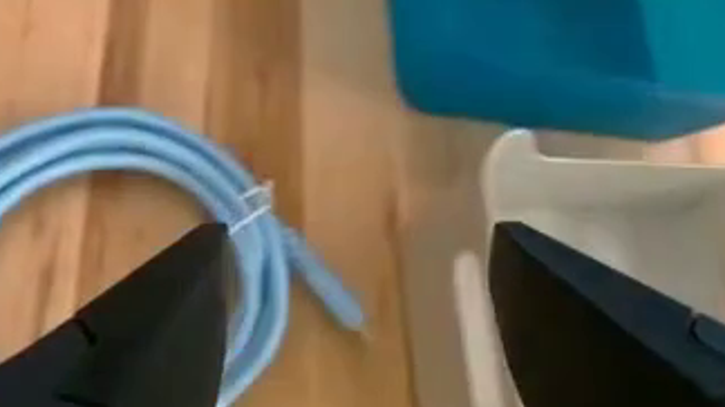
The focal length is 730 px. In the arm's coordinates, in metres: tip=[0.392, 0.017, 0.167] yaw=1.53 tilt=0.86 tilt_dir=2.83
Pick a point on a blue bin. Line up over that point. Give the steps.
Blue bin: at (585, 12)
Where the gripper would land: (190, 386)
Error right in the image ≈ 0.202 m
Error up in the image ≈ 0.202 m
Image right, in the arm's axes = (cos(yaw), sin(yaw)) = (cos(1.53), sin(1.53)) = (0.041, 0.999)
Image up, in the arm's axes = (-sin(yaw), cos(yaw)) = (-0.999, 0.041)
Move = error right * image right + error up * image up = 0.202 * (0.041, 0.999) + 0.202 * (-0.999, 0.041) = (-0.194, 0.210) m
New position = tip + move = (0.392, 0.017) + (-0.194, 0.210) = (0.198, 0.227) m
Distance to move = sqrt((-0.194)^2 + 0.210^2) = 0.286 m
Already lined up (within 0.02 m)? 0.286 >= 0.02, so no
